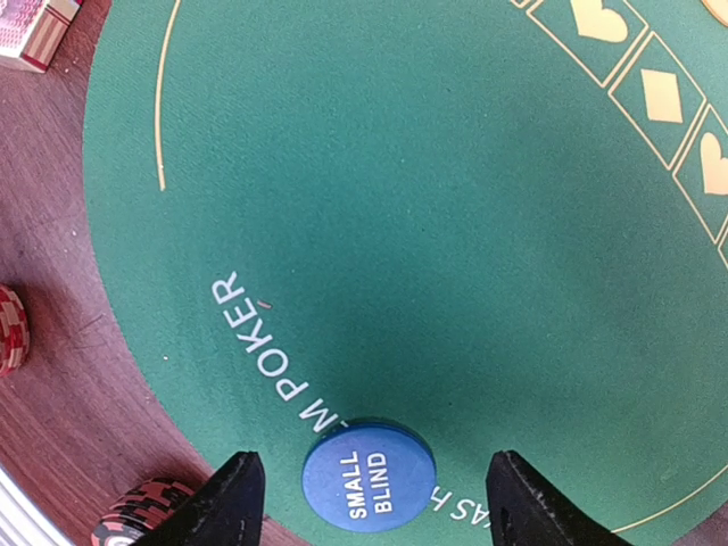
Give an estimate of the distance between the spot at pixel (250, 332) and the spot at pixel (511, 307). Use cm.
I'd say 8.8 cm.

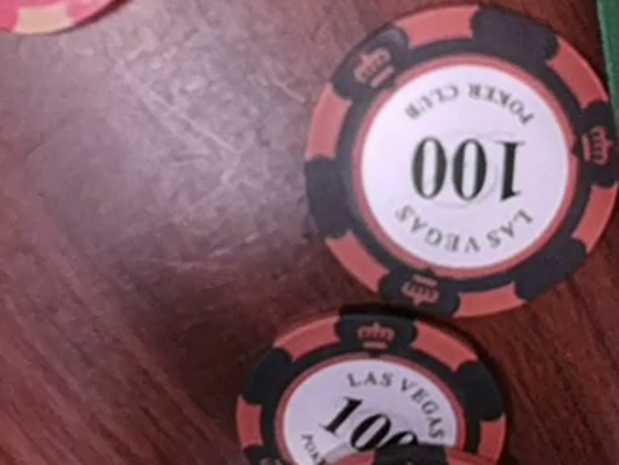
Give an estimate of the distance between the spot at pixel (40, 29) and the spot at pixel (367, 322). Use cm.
I'd say 5.9 cm.

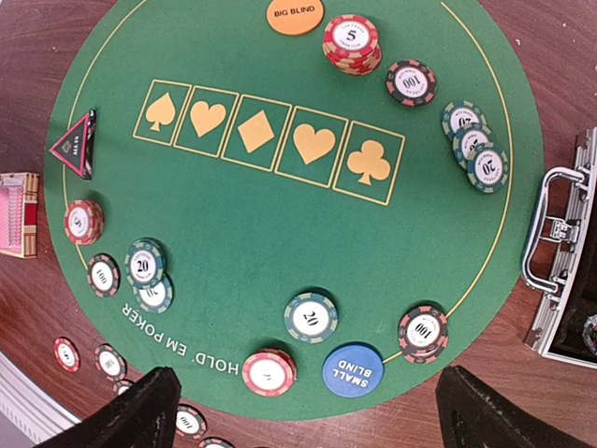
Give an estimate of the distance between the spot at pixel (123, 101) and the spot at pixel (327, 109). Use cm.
I'd say 18.9 cm.

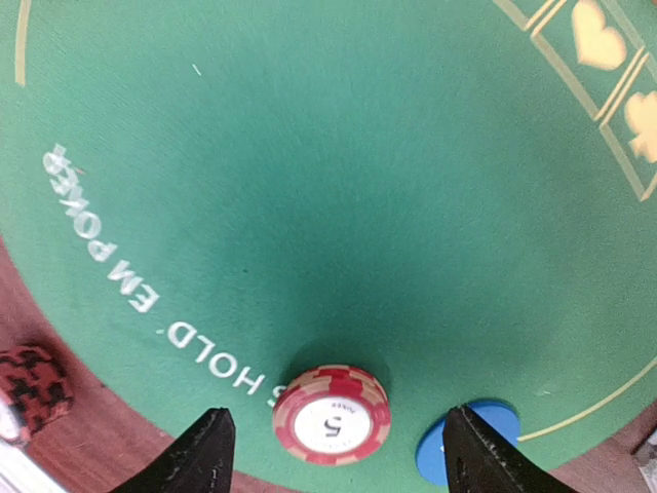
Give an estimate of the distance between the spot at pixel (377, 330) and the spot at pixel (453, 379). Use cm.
I'd say 3.8 cm.

